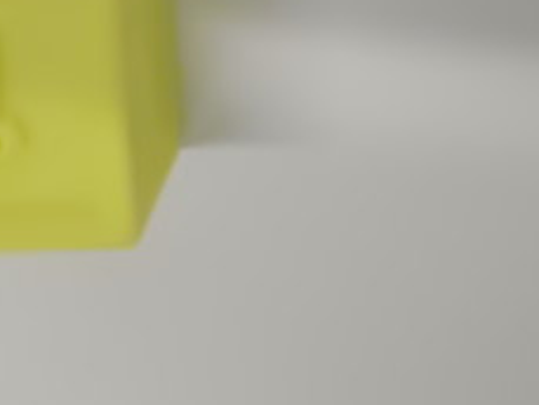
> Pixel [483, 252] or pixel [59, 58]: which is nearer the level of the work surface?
Of pixel [483, 252] and pixel [59, 58], pixel [483, 252] is lower.
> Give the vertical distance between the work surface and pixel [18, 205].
Relative to the work surface, the height of pixel [18, 205] is 5.1 cm.
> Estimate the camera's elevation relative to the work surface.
The camera is 24.8 cm above the work surface.
